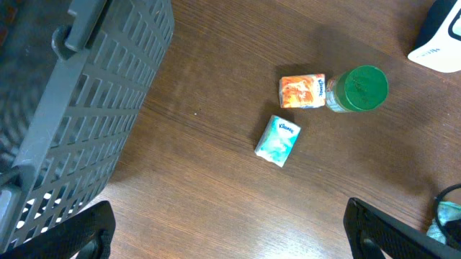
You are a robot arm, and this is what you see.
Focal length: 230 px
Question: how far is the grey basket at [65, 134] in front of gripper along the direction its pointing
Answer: 0.100 meters

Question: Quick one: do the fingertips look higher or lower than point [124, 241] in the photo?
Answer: higher

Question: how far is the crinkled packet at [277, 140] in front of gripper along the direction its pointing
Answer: 0.272 meters

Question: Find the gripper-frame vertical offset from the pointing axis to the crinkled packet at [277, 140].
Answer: down: 0.116 meters

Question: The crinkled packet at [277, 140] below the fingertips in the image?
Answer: no

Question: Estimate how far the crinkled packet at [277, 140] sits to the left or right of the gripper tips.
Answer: right: 0.077 meters

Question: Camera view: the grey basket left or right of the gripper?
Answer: left

